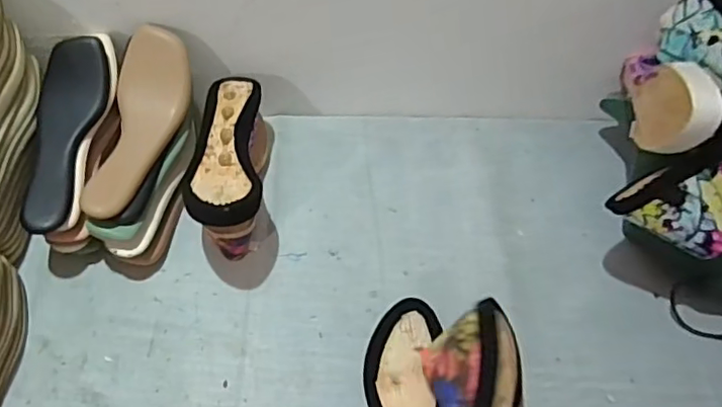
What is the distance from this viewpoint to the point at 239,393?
0.586 metres

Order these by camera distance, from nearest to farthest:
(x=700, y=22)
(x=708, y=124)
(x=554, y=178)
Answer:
(x=708, y=124) → (x=700, y=22) → (x=554, y=178)

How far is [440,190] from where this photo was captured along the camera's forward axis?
2.442 feet

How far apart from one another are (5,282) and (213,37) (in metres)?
0.365

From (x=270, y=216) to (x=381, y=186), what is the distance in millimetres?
143

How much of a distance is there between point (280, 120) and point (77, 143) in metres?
0.272

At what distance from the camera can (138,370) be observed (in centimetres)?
58.9

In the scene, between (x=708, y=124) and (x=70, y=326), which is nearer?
(x=708, y=124)

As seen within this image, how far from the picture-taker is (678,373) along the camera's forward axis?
0.654 metres

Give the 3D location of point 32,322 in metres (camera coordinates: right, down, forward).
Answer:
(-0.372, 0.136, 0.603)

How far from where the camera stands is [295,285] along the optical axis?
65.5cm

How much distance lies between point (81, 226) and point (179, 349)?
171 mm

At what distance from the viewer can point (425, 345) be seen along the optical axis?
0.605 m

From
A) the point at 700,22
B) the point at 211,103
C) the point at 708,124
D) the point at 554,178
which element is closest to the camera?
the point at 708,124

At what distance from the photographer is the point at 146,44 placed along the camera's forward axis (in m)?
0.627

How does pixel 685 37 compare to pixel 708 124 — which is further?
pixel 685 37

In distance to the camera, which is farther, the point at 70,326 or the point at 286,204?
the point at 286,204

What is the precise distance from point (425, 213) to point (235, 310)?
25.4 centimetres

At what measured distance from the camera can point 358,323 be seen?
25.09 inches

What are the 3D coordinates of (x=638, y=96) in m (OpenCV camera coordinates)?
(0.267, -0.107, 0.650)

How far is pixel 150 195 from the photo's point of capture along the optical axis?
609 millimetres

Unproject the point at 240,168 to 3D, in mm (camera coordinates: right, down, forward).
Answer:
(-135, -38, 628)

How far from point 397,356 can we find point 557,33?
0.412 metres
